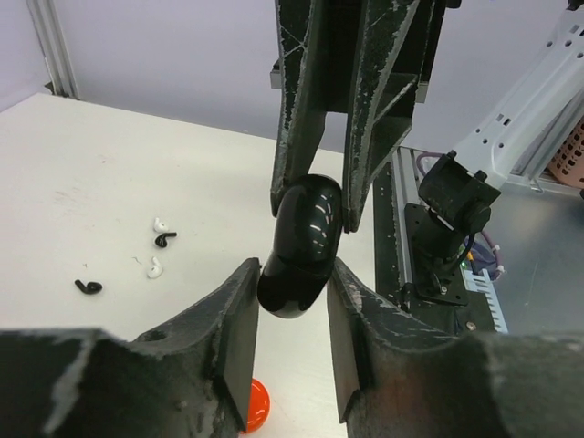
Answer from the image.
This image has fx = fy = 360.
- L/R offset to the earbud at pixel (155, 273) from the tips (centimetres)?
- Roughly 17 centimetres to the left for the earbud at pixel (155, 273).
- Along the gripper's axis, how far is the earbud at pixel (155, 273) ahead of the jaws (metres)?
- Close to 0.14 metres.
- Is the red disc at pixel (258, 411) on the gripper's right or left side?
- Left for the red disc at pixel (258, 411).
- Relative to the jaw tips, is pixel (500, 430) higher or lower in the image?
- In the image, pixel (500, 430) appears lower than the jaw tips.
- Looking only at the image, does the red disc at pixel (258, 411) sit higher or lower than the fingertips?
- The red disc at pixel (258, 411) is lower in the image.
